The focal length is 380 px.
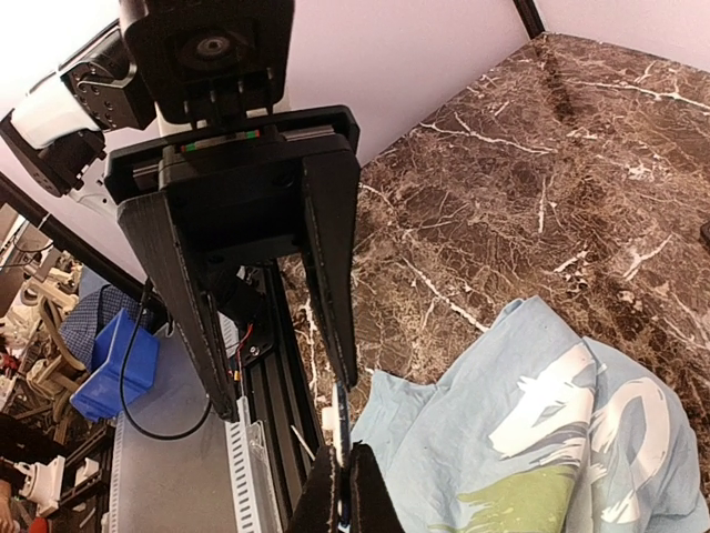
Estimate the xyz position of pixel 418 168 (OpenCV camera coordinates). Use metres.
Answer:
(0.116, -0.154, 0.572)

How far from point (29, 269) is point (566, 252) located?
3.522ft

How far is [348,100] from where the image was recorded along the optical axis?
24.71 inches

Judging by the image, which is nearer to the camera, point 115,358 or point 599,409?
point 599,409

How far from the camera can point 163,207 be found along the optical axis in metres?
0.116

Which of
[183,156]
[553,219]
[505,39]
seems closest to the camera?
[183,156]

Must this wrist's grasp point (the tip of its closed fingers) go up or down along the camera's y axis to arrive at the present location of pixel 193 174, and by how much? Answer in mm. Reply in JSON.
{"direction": "up", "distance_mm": 84}

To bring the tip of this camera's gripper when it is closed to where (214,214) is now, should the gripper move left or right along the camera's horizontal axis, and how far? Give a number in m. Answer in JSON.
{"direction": "left", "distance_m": 0.049}

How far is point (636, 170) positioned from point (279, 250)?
402 millimetres

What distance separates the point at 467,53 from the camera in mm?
630

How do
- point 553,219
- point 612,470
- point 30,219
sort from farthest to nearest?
point 30,219 > point 553,219 > point 612,470

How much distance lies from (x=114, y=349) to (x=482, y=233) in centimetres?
67.4

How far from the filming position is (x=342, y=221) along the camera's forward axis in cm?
12.8

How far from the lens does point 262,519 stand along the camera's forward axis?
1.171 feet

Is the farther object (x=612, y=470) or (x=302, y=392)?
(x=302, y=392)

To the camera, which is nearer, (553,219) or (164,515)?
(553,219)

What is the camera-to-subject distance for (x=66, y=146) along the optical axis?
0.310 meters

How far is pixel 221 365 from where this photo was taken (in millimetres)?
120

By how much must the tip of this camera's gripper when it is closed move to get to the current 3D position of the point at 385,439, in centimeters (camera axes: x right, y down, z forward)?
(3.6, 9.9, 21.7)

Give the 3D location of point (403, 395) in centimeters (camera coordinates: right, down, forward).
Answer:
(5.1, 11.2, 31.6)

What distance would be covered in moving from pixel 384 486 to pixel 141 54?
0.357 ft

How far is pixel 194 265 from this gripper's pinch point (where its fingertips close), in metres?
0.081

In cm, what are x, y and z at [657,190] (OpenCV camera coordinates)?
(32.9, -8.1, 30.0)

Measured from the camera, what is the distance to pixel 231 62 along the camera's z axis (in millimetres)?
85

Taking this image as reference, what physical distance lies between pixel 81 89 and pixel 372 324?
14.77 inches

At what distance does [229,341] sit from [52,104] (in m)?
0.445

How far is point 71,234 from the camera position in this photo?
62.9cm
